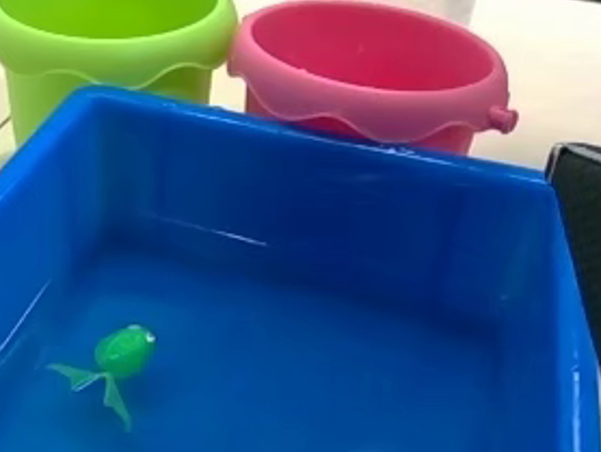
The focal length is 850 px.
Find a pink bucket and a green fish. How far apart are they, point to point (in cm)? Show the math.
Pink bucket: at (437, 94), depth ≈ 31.1 cm
Green fish: at (119, 357), depth ≈ 28.8 cm
Difference across the image ≈ 14.7 cm
Depth difference = 31.1 − 28.8 = 2.3 cm
Distance = √(difference across the image² + depth difference²) = √(14.7² + 2.3²) = 14.9 cm
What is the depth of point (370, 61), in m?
0.39
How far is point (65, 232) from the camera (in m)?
0.32
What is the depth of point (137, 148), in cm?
33.3
